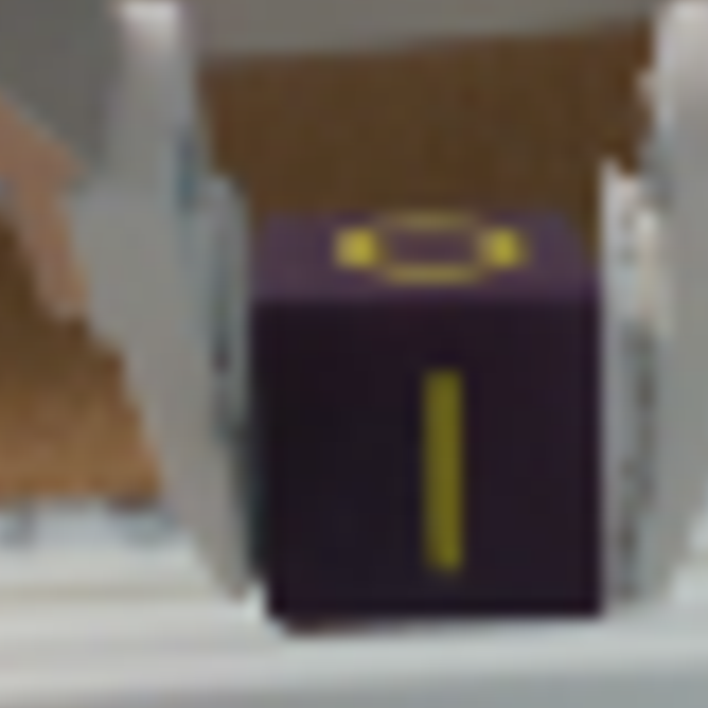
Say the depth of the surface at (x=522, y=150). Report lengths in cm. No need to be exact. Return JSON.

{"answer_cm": 49}

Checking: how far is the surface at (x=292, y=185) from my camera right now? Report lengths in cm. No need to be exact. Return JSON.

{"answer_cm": 50}

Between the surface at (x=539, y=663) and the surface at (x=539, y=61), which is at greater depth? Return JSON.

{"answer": "surface at (x=539, y=61)"}

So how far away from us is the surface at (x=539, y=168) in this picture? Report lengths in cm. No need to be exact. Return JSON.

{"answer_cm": 48}

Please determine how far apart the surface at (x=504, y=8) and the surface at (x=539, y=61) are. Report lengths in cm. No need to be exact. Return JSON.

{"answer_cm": 3}

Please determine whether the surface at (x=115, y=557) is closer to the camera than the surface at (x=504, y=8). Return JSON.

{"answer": true}

